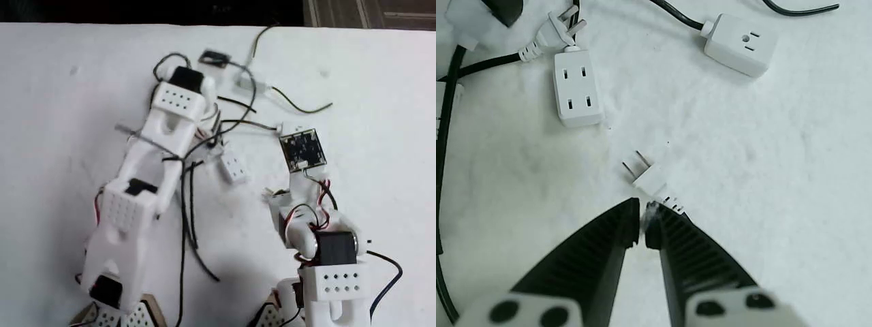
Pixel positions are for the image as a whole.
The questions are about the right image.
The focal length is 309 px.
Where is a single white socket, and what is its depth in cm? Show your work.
Position in the image: (742, 44)
Endpoints: (709, 32), (770, 58)
Size in pixels = √((770 - 709)² + (58 - 32)²) = 66 px
Actual size ≈ 4.7 cm
Distance from the camera = focal length × actual size / size in pixels = 309 × 4.7 / 66 = 22.0 cm
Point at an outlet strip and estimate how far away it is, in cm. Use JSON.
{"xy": [576, 88], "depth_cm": 20.5}
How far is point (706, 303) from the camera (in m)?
0.077
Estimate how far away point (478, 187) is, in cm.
20.7
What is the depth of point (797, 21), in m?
0.249
